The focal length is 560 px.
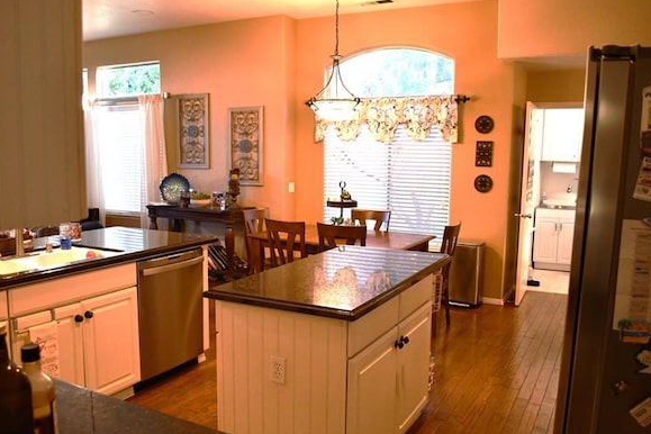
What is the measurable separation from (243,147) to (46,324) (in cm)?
426

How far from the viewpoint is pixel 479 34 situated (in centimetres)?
568

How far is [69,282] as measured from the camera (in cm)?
290

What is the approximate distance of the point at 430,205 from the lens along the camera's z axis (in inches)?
243

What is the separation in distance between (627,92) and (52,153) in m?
1.71

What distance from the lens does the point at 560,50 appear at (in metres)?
4.94

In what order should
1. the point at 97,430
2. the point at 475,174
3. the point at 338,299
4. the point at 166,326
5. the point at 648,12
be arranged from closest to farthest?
the point at 97,430, the point at 338,299, the point at 166,326, the point at 648,12, the point at 475,174

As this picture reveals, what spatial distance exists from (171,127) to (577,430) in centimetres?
639

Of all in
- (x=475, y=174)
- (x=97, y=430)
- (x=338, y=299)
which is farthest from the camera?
(x=475, y=174)

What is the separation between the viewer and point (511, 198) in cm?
585

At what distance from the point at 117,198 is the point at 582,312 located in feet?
24.1

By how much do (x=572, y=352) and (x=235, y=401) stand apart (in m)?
1.38

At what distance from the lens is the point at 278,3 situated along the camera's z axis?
5912 millimetres

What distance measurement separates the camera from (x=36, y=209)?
0.89 metres

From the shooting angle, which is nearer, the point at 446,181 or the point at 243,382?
the point at 243,382

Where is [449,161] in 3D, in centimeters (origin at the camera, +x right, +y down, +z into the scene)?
(133, -60, 602)

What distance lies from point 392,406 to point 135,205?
6223mm

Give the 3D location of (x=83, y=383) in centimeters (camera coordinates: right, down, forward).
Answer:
(-133, 92, 300)

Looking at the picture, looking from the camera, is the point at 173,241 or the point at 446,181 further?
the point at 446,181

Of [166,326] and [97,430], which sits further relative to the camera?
[166,326]

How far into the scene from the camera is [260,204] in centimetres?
671

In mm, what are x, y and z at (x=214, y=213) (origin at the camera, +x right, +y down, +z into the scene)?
(-1292, -45, 6418)

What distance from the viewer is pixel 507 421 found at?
3.26 metres
